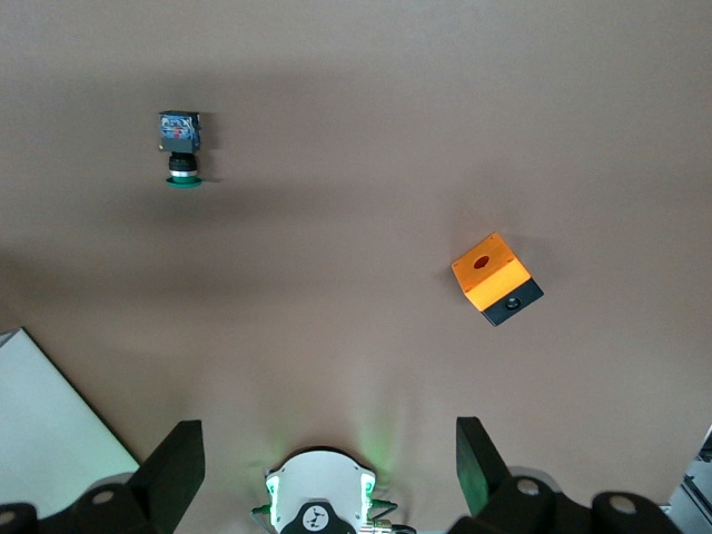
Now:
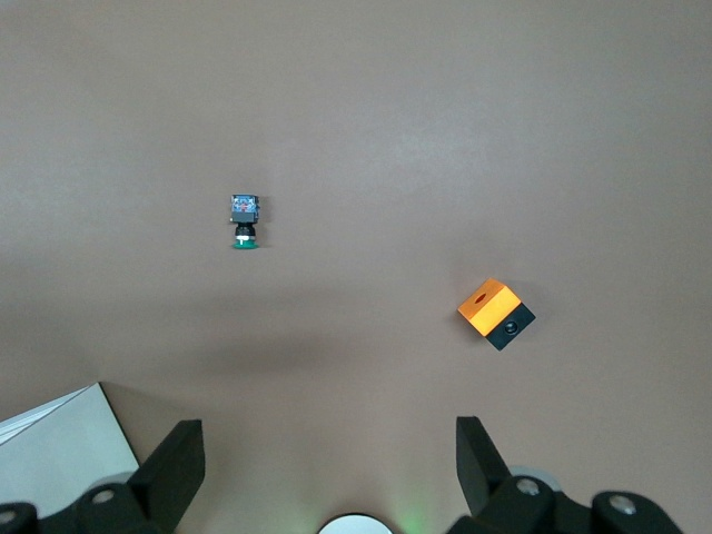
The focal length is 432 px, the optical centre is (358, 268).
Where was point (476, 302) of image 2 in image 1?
[476, 266]
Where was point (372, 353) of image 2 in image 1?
[346, 307]
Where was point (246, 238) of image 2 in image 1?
[184, 174]
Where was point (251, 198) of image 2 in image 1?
[187, 119]
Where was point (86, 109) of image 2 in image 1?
out of view
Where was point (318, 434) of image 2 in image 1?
[284, 381]
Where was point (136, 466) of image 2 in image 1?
[85, 408]
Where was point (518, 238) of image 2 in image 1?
[539, 187]
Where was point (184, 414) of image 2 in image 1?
[131, 360]
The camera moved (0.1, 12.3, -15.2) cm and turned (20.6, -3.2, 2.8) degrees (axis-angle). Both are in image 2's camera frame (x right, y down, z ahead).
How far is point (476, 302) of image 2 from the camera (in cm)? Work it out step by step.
Match in image 1: (476, 266)
Lens distortion: small
Corrected for the turn = (476, 266) rotated by (-20.6, 3.2, -2.8) degrees = (515, 422)
Parallax in y = 422 - 302 = 120 px
Pixels from centre = 422 - 268 = 154 px
Depth = (focal length * move down - pixels from centre * move ahead) / parallax = (432 * 12.3 - 154 * (-15.2)) / 120 = (5313.6 - (-2340.8)) / 120 = 7654.4 / 120 = 63.8 cm
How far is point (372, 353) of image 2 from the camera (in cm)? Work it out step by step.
Match in image 1: (346, 307)
Lens distortion: small
Corrected for the turn = (346, 307) rotated by (-20.6, 3.2, -2.8) degrees = (377, 476)
Parallax in y = 476 - 353 = 123 px
Pixels from centre = 476 - 268 = 208 px
Depth = (focal length * move down - pixels from centre * move ahead) / parallax = (432 * 12.3 - 208 * (-15.2)) / 123 = (5313.6 - (-3161.6)) / 123 = 8475.2 / 123 = 68.9 cm
